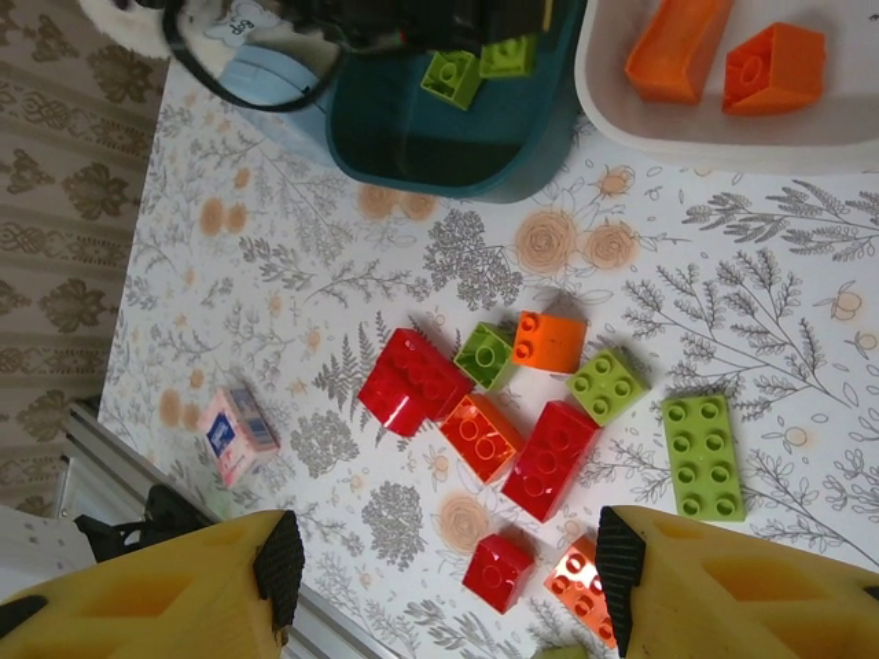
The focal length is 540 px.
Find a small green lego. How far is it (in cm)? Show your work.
Pixel: (697, 422)
Endpoints: (672, 466), (734, 455)
Apparent size = sqrt((734 - 672)^2 + (466 - 455)^2) = 63 px
Physical size: about 3.0 cm
Depth = focal length * physical size / apparent size = 540 * 3.0 / 63 = 25.7 cm
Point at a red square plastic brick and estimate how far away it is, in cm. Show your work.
Pixel: (499, 570)
Endpoints: (482, 598), (513, 544)
Apparent size = sqrt((513 - 482)^2 + (598 - 544)^2) = 62 px
Physical size: about 3.6 cm
Depth = focal length * physical size / apparent size = 540 * 3.6 / 62 = 31.4 cm
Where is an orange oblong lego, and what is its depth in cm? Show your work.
Pixel: (673, 55)
Endpoints: (643, 35), (714, 58)
Apparent size = sqrt((714 - 643)^2 + (58 - 35)^2) = 75 px
Physical size: about 4.0 cm
Depth = focal length * physical size / apparent size = 540 * 4.0 / 75 = 28.8 cm
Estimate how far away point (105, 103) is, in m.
0.618
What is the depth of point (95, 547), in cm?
40.1
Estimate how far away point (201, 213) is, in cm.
54.6
